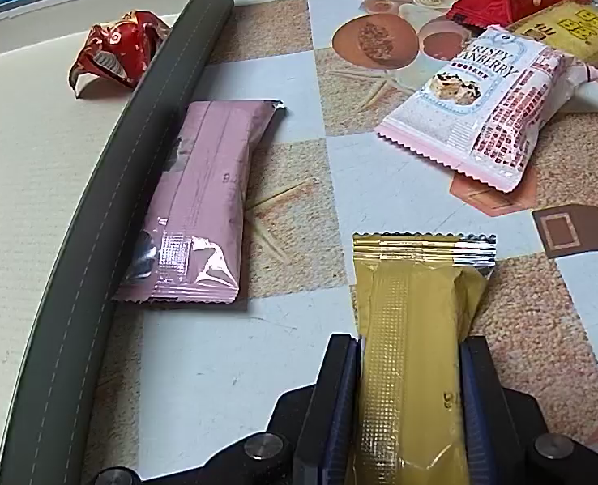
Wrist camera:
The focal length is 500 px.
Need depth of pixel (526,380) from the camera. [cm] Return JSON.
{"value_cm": 11.6}

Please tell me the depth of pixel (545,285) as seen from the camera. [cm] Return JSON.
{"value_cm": 13.2}

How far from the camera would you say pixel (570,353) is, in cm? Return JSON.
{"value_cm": 11.8}

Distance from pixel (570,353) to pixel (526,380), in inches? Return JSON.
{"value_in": 0.6}

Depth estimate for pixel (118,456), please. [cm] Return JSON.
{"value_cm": 12.0}

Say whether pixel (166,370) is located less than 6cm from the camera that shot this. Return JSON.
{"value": false}

